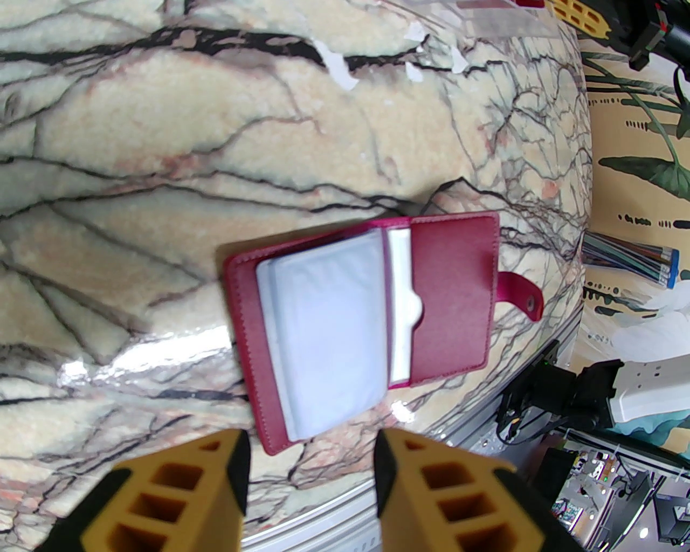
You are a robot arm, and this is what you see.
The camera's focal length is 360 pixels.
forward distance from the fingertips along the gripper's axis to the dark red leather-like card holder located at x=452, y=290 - 4.1 inches
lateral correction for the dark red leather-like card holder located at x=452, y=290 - right
